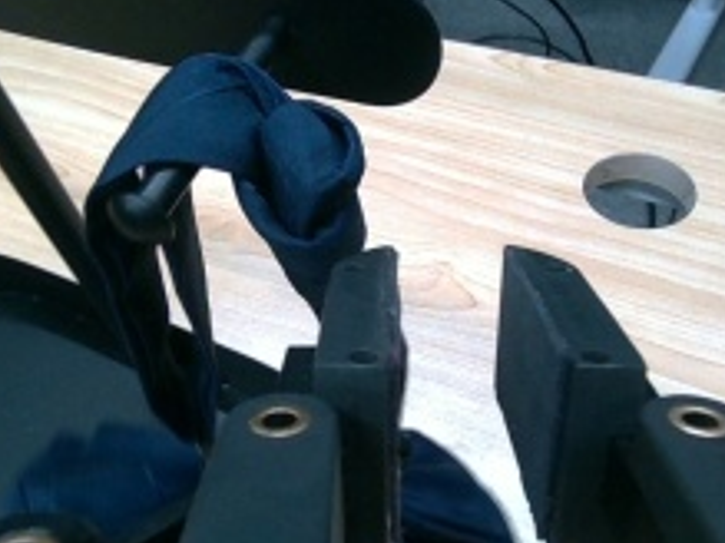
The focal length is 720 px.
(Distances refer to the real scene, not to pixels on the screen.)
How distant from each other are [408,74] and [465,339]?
7.38 inches

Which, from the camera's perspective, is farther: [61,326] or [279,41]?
[61,326]

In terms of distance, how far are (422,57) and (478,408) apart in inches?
7.11

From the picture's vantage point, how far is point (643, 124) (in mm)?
352

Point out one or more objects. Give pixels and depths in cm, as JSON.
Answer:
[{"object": "end peg", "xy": [140, 203], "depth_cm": 8.8}]

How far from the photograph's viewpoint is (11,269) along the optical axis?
30.8cm

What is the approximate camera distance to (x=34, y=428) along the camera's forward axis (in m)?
0.281

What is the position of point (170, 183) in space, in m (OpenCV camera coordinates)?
(-0.023, -0.011, 0.088)

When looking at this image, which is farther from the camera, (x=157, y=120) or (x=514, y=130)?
(x=514, y=130)

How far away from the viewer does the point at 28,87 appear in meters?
0.444

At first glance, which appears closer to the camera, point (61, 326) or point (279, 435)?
point (279, 435)

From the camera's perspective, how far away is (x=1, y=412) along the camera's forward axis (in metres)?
0.288

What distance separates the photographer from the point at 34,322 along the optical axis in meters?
0.314

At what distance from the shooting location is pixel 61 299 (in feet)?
1.010

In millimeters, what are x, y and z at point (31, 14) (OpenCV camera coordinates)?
(-60, -46, 133)

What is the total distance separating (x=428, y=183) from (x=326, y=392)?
0.275m

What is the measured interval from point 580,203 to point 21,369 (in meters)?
0.251

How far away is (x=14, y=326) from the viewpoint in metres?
0.315
